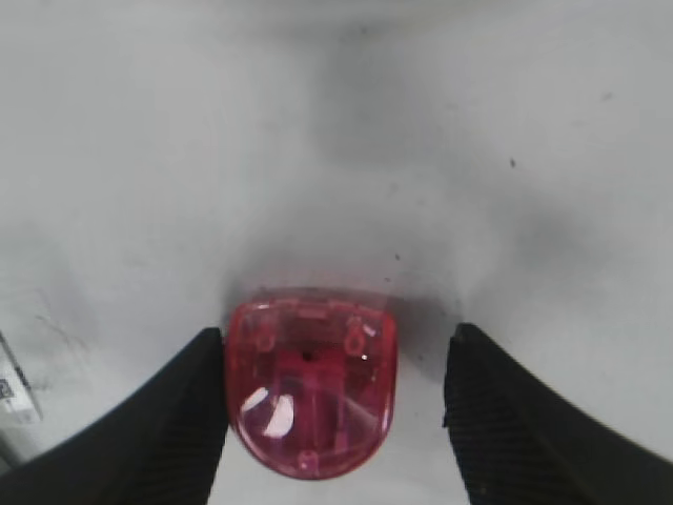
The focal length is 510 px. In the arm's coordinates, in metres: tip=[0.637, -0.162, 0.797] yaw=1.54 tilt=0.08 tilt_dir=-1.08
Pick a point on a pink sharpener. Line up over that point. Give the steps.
Pink sharpener: pixel (311, 381)
Where the gripper would land: (334, 341)
Error right in the picture ≈ -0.004 m
Error up in the picture ≈ 0.000 m
Picture right, in the arm's axes = (cos(yaw), sin(yaw)) = (cos(1.54), sin(1.54)) = (0.031, 1.000)
Picture up, in the arm's axes = (-sin(yaw), cos(yaw)) = (-1.000, 0.031)
Move = error right × picture right + error up × picture up = -0.004 × (0.031, 1.000) + 0.000 × (-1.000, 0.031) = (0.000, -0.004) m
Goal = tip + move = (0.637, -0.162) + (0.000, -0.004) = (0.637, -0.166) m
Distance to move = √(0.000² + (-0.004)²) = 0.004 m
Lined up before moving (within 0.02 m)? 0.004 < 0.02, so yes
